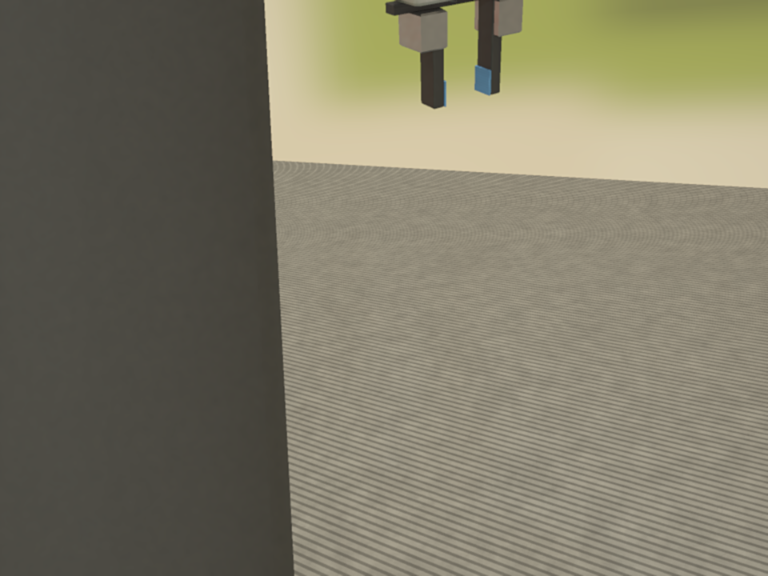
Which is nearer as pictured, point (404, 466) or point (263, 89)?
point (263, 89)

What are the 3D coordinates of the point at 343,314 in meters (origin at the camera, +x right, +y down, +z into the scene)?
(-0.158, 0.102, 2.863)

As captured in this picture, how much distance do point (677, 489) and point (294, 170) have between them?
421.8 cm

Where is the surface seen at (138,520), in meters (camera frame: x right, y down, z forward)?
(-0.034, 0.032, 0.101)

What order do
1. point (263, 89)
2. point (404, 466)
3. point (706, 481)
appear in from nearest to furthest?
point (263, 89), point (706, 481), point (404, 466)

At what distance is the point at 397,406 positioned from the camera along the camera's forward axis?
2.180 m

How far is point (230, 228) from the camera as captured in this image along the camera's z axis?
0.352 feet

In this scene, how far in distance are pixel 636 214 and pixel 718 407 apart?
188.2 centimetres

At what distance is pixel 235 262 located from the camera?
108 mm

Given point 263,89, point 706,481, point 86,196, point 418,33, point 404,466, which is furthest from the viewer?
point 404,466

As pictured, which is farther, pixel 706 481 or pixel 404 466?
pixel 404 466

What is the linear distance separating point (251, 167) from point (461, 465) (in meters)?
1.843

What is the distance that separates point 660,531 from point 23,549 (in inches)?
66.93

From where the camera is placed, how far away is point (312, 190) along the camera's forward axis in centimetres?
485.0

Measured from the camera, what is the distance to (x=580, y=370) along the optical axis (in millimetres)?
2278

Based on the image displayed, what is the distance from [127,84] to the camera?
0.094 m

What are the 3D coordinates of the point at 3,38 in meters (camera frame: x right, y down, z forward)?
(-0.046, -0.030, 0.089)

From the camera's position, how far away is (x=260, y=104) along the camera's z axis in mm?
116

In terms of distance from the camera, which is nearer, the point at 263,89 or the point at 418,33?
the point at 263,89

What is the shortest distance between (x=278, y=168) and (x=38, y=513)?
222.41 inches

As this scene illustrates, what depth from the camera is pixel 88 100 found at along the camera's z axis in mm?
92

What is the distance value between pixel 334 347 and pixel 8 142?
98.94 inches

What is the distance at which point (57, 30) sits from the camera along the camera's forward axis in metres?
0.089
